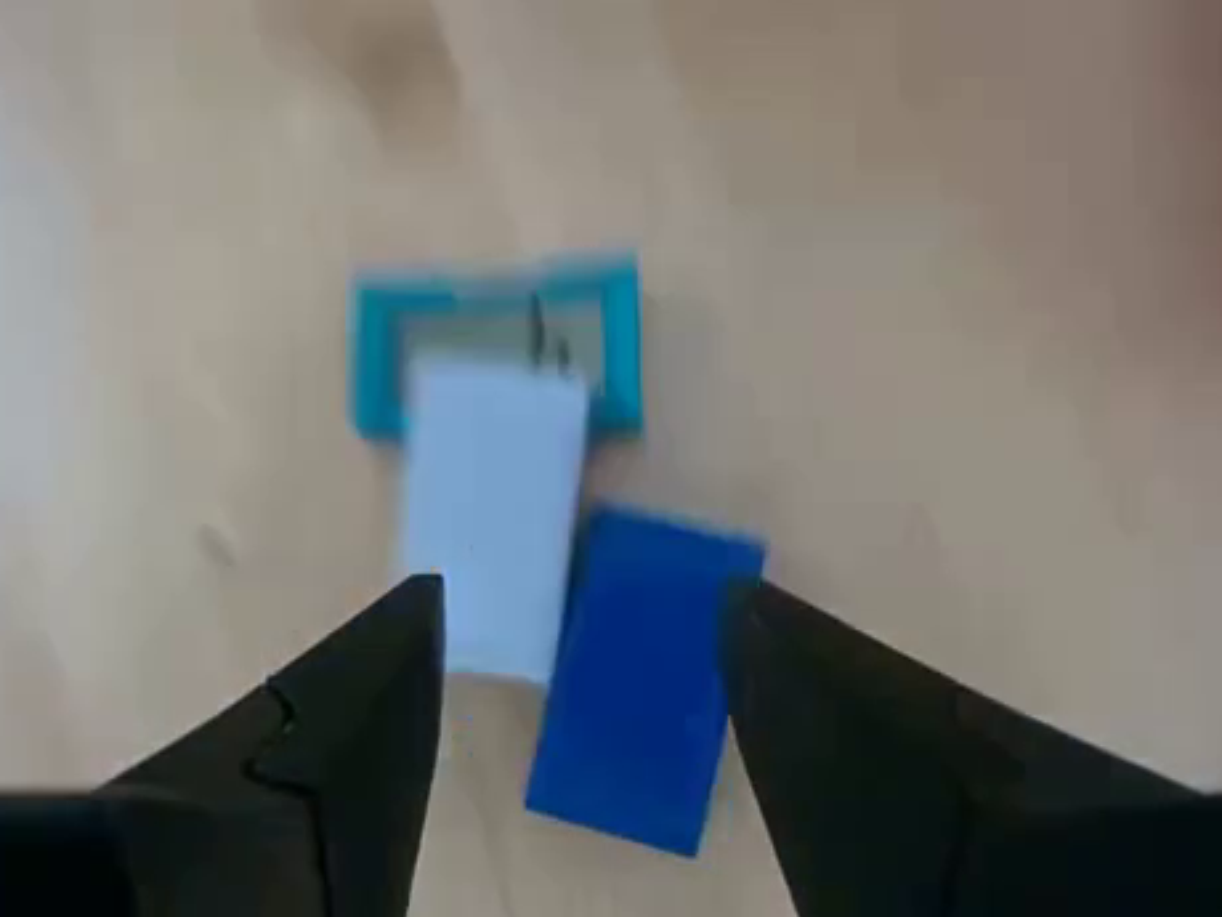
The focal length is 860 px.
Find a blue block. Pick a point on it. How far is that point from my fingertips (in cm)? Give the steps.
Where the fingertips would meet: at (595, 610), depth ≈ 10.9 cm
Blue block: at (646, 679), depth ≈ 17.3 cm
Ahead = object depth − fingertip depth = 17.3 − 10.9 = 6.4 cm
Right of the fingertips ≈ 1.7 cm
Down from the fingertips ≈ 2.5 cm
Total distance = √(ahead² + right² + down²) = √(6.4² + 1.7² + 2.5²) = 7.1 cm
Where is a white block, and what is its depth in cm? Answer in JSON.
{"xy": [495, 516], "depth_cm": 17.6}
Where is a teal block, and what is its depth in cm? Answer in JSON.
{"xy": [495, 333], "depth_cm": 19.5}
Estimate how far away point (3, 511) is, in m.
0.227
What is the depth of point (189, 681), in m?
0.209
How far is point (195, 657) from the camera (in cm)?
21.0
